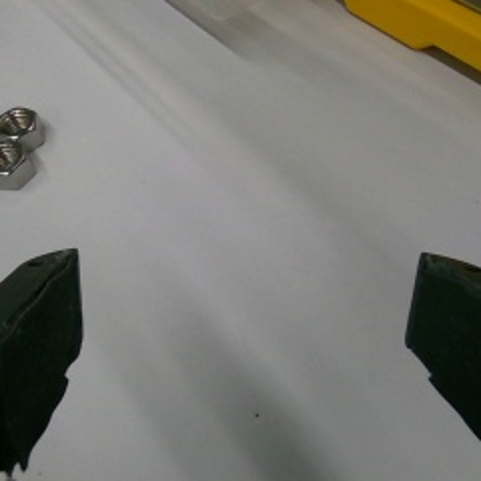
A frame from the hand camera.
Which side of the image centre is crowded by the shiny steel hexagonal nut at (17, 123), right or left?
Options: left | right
left

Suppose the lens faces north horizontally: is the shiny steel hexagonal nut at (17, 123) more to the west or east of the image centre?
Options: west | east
west

